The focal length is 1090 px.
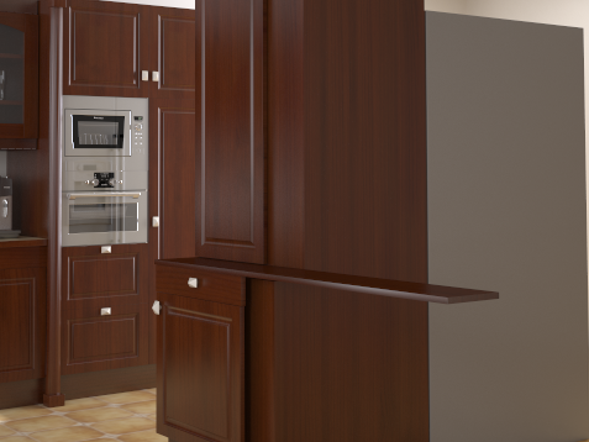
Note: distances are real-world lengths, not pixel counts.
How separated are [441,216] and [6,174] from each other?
277 centimetres

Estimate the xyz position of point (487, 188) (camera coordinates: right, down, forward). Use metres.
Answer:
(0.77, -0.13, 4.31)

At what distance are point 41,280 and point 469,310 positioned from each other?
2.28m

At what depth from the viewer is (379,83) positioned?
3983 millimetres

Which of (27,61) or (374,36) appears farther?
(27,61)

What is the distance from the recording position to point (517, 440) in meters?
4.45

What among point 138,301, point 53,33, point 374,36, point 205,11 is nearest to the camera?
point 374,36

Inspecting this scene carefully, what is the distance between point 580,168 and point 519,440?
1.16 m

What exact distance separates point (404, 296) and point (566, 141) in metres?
1.80

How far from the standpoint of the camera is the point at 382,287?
126 inches

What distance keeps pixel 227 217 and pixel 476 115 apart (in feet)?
3.45

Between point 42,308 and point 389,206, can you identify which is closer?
point 389,206

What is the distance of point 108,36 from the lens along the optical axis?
5.64m

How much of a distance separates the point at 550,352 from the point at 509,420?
0.34 meters

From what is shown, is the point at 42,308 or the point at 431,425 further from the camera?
the point at 42,308

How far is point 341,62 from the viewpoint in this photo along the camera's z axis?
3881mm

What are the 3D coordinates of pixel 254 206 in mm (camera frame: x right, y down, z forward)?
(-144, -55, 4044)

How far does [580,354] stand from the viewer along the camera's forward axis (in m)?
4.65

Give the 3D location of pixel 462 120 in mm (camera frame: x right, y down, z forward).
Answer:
(657, -393, 4228)

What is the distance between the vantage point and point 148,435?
4875 mm

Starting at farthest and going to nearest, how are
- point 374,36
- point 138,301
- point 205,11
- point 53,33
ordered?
point 138,301, point 53,33, point 205,11, point 374,36

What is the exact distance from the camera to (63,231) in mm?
5562

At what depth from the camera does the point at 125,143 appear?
5.73m
